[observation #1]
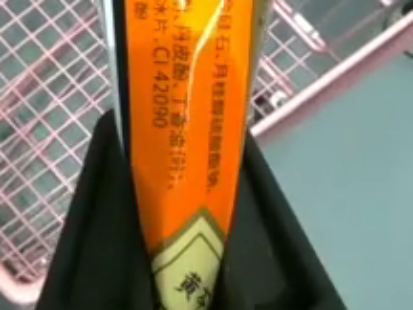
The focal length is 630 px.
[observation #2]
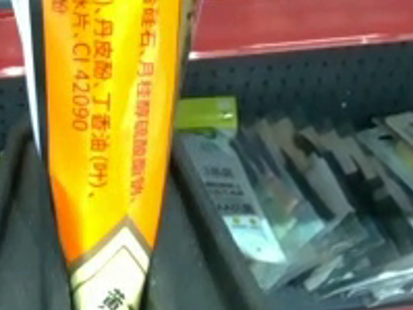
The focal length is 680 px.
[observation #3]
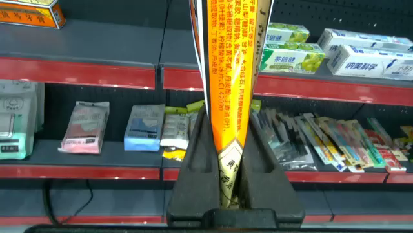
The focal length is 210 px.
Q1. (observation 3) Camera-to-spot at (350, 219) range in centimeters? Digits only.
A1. 112

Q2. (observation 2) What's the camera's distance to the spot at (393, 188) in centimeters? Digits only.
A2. 90

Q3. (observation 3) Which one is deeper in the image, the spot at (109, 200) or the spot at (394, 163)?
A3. spot at (109, 200)

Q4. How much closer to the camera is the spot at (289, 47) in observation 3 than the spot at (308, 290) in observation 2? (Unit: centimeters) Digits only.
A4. 39

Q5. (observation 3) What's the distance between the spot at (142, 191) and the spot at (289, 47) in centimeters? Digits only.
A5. 94

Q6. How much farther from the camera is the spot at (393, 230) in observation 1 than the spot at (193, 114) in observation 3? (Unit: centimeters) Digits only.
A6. 52

